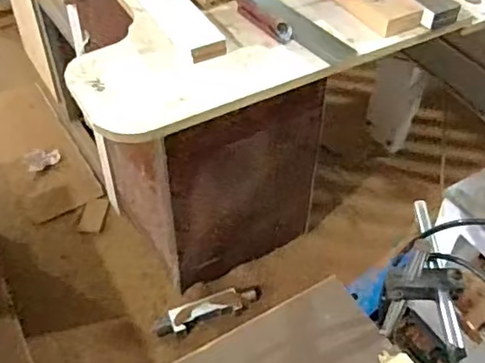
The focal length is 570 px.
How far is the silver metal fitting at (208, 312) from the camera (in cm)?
164.5
